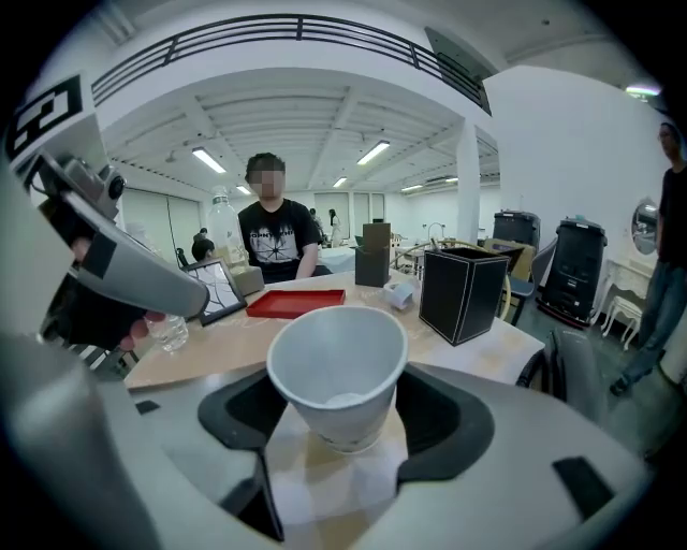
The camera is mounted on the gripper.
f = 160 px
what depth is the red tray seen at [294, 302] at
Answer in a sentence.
In this image, the depth of the red tray seen at [294, 302] is roughly 34.7 cm.
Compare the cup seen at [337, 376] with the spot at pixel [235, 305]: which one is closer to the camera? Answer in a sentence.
Between the cup seen at [337, 376] and the spot at pixel [235, 305], the lens is nearest to the cup seen at [337, 376].
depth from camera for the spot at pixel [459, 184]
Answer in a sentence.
The depth of the spot at pixel [459, 184] is 181.0 cm.
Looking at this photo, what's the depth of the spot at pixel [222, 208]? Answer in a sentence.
The distance from the camera to the spot at pixel [222, 208] is 34.9 cm.
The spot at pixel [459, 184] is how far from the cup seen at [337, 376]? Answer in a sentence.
The distance from the cup seen at [337, 376] to the spot at pixel [459, 184] is 275.0 cm.
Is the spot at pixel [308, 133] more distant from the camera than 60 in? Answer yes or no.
yes
